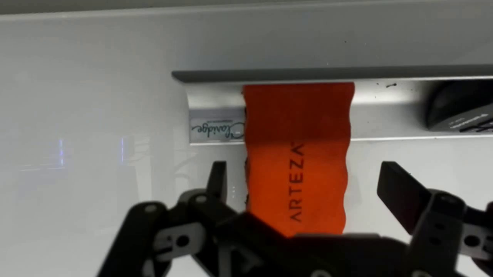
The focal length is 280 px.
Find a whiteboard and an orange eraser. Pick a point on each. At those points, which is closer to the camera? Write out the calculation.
Whiteboard: at (96, 88), depth ≈ 19.4 cm
Orange eraser: at (296, 173), depth ≈ 14.7 cm
Compare the depths: 14.7 < 19.4
Closer to the camera: orange eraser
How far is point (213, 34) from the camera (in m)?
0.193
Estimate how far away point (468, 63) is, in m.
0.198
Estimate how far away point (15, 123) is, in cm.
19.4
